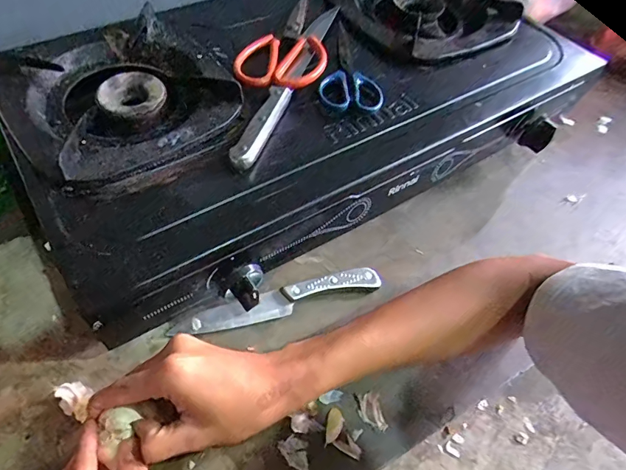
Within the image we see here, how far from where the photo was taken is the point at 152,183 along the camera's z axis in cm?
36.1

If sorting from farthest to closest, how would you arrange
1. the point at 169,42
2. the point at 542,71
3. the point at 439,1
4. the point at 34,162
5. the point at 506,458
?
the point at 506,458 > the point at 439,1 > the point at 542,71 > the point at 169,42 > the point at 34,162

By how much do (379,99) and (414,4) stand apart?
0.208 metres

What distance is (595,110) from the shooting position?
658 mm

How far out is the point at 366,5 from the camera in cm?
57.5

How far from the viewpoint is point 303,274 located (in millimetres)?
421

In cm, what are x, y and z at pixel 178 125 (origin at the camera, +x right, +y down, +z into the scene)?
(-12.8, -10.3, 38.7)

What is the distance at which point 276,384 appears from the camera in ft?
0.988

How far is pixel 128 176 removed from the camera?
13.92 inches

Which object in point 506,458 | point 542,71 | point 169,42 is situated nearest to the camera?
point 169,42

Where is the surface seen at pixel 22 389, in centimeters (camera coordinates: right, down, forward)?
(-24.7, 13.1, 32.5)

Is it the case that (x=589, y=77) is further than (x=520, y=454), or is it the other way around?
(x=520, y=454)

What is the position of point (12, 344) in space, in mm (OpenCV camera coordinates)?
(-269, 99, 344)

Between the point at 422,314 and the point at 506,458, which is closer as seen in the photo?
the point at 422,314

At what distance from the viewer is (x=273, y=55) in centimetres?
46.0

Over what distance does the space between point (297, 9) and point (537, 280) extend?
417mm

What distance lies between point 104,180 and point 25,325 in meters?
0.156

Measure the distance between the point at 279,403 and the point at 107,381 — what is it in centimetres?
15.9

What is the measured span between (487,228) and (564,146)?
186mm

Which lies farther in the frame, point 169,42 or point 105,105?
point 169,42

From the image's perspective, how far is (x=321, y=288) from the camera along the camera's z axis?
40.4cm

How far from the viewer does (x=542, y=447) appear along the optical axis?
3.639 ft
